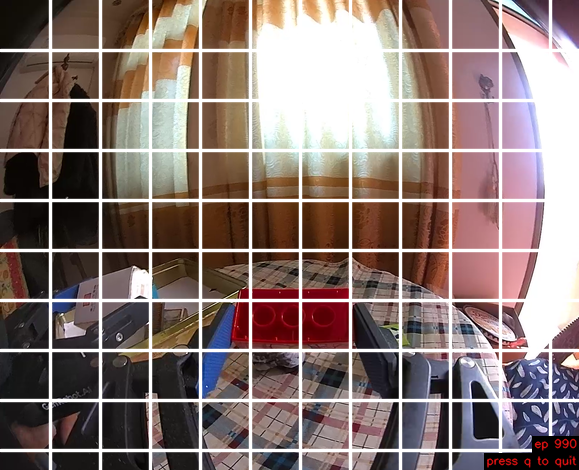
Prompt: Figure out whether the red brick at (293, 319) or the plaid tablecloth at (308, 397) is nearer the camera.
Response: the red brick

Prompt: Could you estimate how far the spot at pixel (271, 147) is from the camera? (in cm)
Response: approximately 68.8 centimetres

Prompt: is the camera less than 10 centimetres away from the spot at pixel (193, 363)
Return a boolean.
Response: true

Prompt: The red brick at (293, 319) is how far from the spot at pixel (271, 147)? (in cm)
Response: approximately 69.2 centimetres

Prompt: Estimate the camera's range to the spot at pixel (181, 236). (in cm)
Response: approximately 95.2 centimetres

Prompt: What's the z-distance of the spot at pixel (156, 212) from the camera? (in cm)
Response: approximately 100.2 centimetres

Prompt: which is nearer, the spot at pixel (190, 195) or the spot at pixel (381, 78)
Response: the spot at pixel (381, 78)

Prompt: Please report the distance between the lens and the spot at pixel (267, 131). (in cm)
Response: approximately 68.3 centimetres

